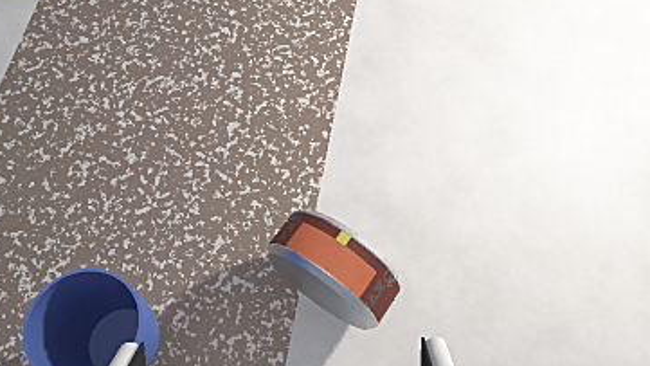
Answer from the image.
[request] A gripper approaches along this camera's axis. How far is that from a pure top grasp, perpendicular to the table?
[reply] 20 degrees
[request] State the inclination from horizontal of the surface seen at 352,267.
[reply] 14 degrees
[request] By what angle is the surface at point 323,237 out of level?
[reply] 19 degrees
